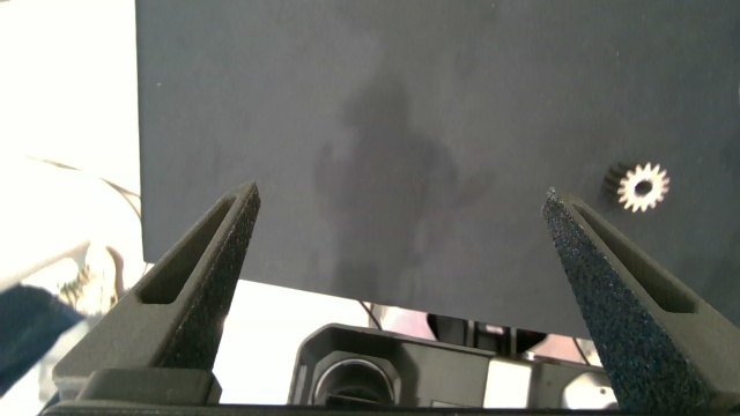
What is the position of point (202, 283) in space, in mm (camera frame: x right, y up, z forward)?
(-37, -17, 82)

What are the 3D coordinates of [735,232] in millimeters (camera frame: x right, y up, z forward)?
(351, -24, 357)

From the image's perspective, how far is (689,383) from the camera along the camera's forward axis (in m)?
0.067

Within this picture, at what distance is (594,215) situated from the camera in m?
0.107

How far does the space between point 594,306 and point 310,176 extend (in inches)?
11.57

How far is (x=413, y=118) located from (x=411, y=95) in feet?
0.067

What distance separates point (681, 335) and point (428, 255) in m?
0.310

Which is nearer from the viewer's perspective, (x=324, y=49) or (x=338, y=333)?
(x=324, y=49)

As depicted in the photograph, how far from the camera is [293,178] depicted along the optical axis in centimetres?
36.2

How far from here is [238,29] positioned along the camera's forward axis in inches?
12.77

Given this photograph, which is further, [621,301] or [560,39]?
[560,39]

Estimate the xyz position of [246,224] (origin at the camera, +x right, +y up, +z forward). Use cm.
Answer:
(-3.8, -0.5, 11.6)

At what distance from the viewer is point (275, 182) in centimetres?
36.4

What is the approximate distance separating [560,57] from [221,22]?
29.4cm

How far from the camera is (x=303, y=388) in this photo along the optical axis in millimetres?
441

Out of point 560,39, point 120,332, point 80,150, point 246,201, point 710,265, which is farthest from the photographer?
point 80,150

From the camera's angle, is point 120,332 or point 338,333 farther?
point 338,333

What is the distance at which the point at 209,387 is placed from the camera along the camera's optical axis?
2.44 inches

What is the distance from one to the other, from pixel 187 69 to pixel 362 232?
0.723 ft

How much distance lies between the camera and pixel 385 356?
1.473 feet

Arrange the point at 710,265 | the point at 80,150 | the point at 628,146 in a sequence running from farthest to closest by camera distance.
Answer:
the point at 80,150
the point at 710,265
the point at 628,146

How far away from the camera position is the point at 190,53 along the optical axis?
33.2 centimetres

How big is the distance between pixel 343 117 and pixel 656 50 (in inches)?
10.76
